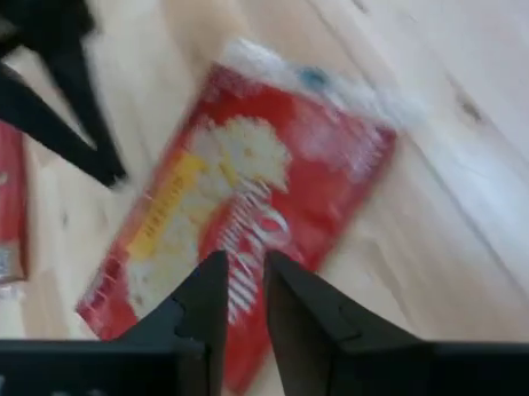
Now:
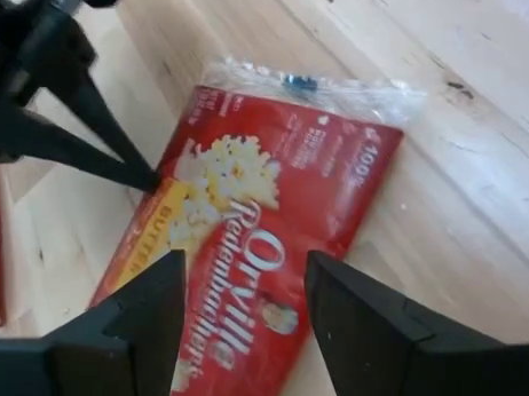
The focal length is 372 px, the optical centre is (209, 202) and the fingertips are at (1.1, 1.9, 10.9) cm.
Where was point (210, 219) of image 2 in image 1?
[222, 193]
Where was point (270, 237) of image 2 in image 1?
[278, 217]
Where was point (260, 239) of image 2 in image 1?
[268, 218]
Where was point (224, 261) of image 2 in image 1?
[235, 233]
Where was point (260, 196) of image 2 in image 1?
[270, 178]
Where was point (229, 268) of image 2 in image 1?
[238, 240]
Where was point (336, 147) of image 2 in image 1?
[341, 141]
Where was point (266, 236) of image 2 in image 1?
[274, 215]
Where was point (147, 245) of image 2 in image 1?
[161, 211]
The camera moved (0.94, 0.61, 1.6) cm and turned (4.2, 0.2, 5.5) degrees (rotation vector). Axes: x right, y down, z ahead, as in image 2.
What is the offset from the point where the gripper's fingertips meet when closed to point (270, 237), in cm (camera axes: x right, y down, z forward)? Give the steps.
In image 1: (278, 217)
Lens distortion: small
With the camera's turn undone = (278, 217) rotated by (-4.2, -0.2, -5.5) degrees = (279, 238)
Shift in x = 279 − 270 = 9 px, too small to triangulate
Estimated depth ≈ 15.1 cm
Right of the camera = (x − centre x) × depth ÷ focal length = (270 − 209) × 15.1 ÷ 372 = 2.5 cm
Down from the camera = (y − centre y) × depth ÷ focal length = (237 − 202) × 15.1 ÷ 372 = 1.4 cm
From the fingertips = (right, down, depth) − fingertips = (2.5, 1.4, 15.1) − (1.1, 1.9, 10.9) = (1.4, -0.5, 4.2) cm
Would the fingertips close on that exact spot? no
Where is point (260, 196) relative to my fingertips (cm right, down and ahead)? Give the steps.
In image 1: (270, 178)
Lens distortion: small
With the camera's turn undone = (270, 178) rotated by (-4.2, -0.2, -5.5) degrees = (267, 200)
Shift in x = 267 − 260 = 7 px, too small to triangulate
Estimated depth ≈ 15.8 cm
Right of the camera = (x − centre x) × depth ÷ focal length = (260 − 209) × 15.8 ÷ 372 = 2.2 cm
Down from the camera = (y − centre y) × depth ÷ focal length = (196 − 202) × 15.8 ÷ 372 = -0.3 cm
From the fingertips = (right, down, depth) − fingertips = (2.2, -0.3, 15.8) − (1.1, 1.9, 10.9) = (1.1, -2.2, 4.9) cm
Would the fingertips close on that exact spot? no
